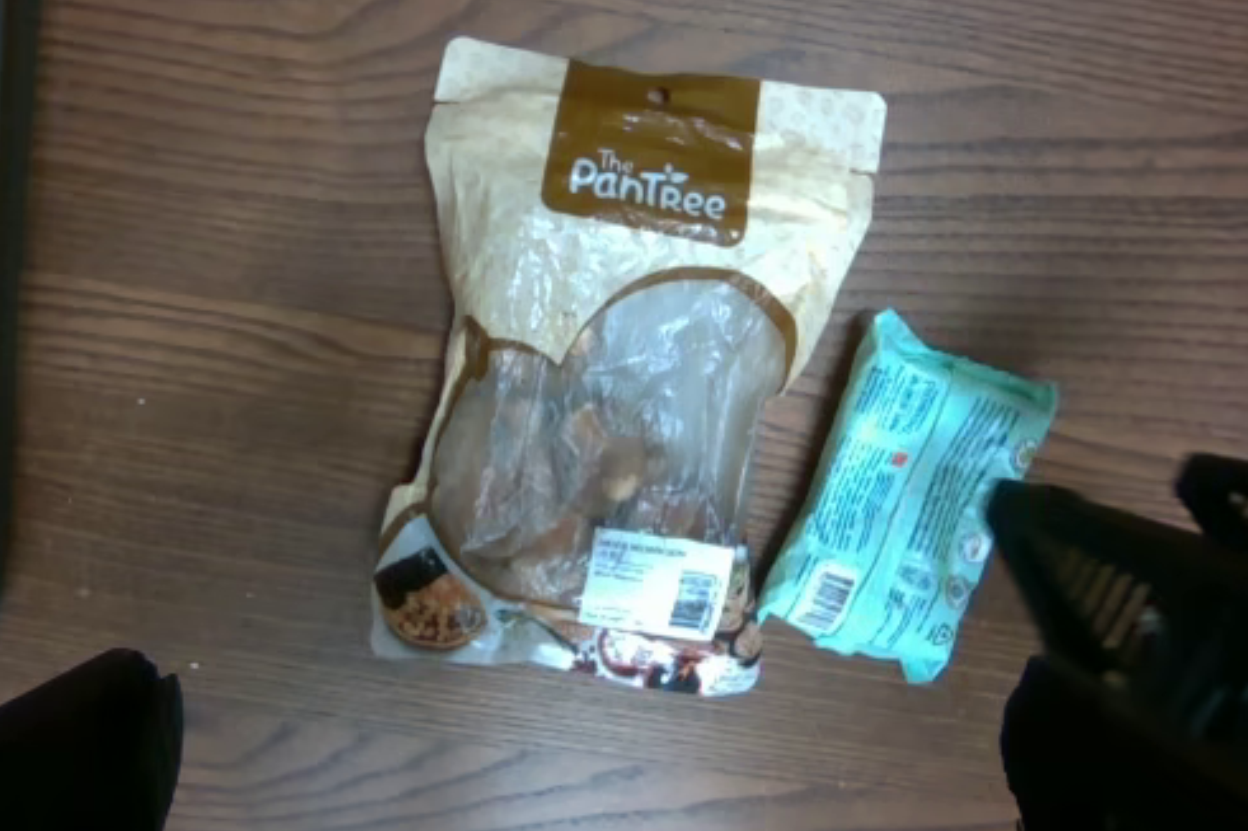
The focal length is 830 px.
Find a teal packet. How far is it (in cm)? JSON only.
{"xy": [906, 509], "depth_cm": 30.0}
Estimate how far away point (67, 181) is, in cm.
30.0
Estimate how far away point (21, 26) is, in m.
0.284
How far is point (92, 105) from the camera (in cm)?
29.7
